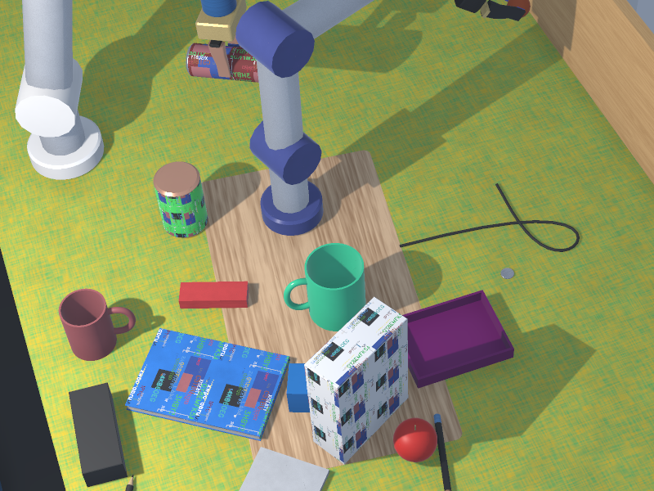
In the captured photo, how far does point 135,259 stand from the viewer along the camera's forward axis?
6.837 feet

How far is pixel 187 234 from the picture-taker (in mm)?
2096

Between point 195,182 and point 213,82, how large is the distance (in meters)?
0.354

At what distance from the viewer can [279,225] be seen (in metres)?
2.077

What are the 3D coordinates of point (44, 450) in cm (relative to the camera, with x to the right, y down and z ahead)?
(-56.4, 40.9, 258.9)

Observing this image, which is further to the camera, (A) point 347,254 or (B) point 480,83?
(B) point 480,83

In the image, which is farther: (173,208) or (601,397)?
(173,208)

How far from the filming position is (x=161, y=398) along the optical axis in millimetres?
1900

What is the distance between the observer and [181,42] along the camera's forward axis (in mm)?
2402

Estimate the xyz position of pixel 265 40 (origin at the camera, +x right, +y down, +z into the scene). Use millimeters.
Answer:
(-85, -283, 1795)

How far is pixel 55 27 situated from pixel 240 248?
44.8cm

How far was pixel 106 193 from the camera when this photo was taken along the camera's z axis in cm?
217.6

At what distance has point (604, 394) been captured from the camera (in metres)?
1.881

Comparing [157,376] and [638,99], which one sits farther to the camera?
[638,99]

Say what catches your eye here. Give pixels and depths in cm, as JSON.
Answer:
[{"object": "book", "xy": [208, 384], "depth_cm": 191.2}, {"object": "box", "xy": [358, 379], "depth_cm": 171.3}]

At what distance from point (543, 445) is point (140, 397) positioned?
58.7 centimetres

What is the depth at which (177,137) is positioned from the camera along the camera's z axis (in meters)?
2.249

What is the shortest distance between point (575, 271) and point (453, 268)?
0.190 m
